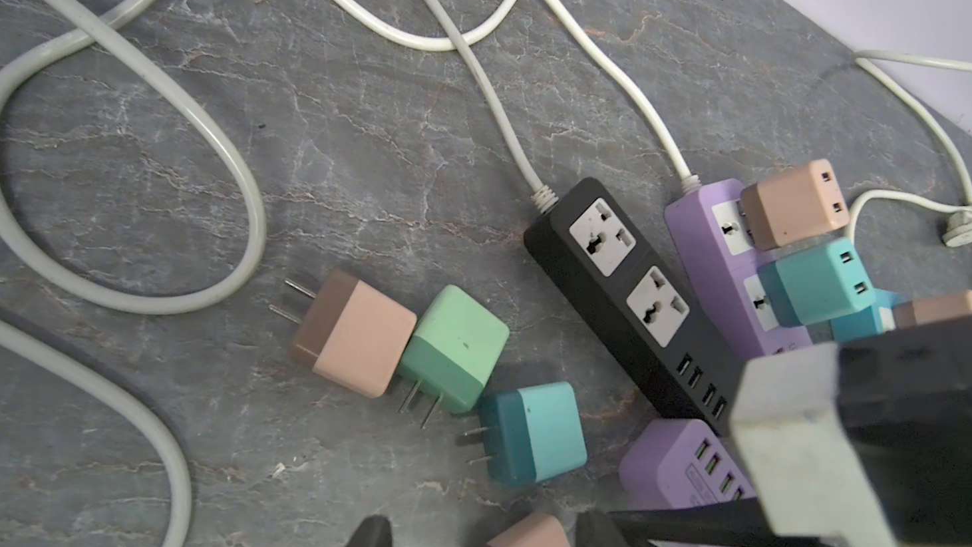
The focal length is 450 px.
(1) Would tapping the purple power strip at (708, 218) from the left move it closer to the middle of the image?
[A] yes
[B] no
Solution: B
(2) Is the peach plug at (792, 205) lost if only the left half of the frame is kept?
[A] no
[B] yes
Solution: B
